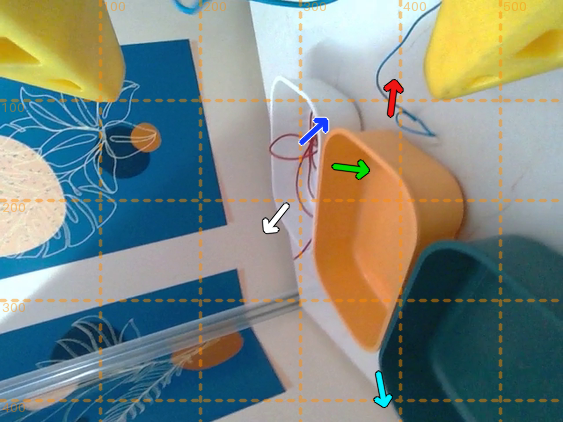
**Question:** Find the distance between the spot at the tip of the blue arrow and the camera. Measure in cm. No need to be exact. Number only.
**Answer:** 39

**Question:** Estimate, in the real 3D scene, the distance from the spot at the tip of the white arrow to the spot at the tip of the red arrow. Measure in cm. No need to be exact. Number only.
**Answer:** 55

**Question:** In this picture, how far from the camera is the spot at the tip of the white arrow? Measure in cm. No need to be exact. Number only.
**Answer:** 85

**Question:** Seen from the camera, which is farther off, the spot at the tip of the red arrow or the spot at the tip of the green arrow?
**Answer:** spot at the tip of the green arrow

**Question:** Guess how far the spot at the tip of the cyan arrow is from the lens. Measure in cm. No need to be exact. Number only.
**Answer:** 53

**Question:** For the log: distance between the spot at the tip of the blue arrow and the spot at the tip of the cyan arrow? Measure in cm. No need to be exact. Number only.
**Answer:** 44

